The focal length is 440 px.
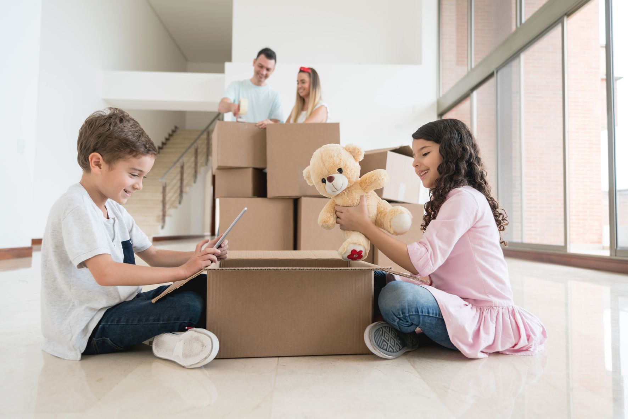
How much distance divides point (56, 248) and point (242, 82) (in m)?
2.09

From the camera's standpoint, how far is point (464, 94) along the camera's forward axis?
562 centimetres

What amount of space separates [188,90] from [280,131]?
16.3ft

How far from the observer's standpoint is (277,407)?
78 centimetres

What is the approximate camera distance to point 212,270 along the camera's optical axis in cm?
107

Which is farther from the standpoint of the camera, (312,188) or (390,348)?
(312,188)

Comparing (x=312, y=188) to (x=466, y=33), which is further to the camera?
(x=466, y=33)

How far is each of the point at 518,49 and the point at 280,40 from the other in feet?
12.0

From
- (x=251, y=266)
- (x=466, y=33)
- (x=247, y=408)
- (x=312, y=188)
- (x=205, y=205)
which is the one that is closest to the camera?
(x=247, y=408)

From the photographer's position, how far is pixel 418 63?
6.66 meters

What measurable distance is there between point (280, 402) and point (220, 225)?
161 centimetres

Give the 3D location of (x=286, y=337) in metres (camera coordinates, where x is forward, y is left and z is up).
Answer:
(1.10, 0.07, -0.32)

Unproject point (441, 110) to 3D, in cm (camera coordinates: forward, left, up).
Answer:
(634, -183, 142)

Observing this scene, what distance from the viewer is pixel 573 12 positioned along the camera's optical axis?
3.55 m

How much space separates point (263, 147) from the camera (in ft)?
7.84

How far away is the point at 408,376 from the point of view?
950 millimetres

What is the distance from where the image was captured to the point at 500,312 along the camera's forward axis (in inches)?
43.3

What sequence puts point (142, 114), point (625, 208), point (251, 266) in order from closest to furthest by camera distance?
point (251, 266) → point (625, 208) → point (142, 114)

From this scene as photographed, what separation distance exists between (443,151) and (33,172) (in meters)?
4.45

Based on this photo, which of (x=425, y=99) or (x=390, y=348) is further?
(x=425, y=99)

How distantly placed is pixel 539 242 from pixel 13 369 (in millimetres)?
4135

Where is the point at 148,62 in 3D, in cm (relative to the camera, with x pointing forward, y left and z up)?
(884, 330, 293)

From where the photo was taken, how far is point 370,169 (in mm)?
2287
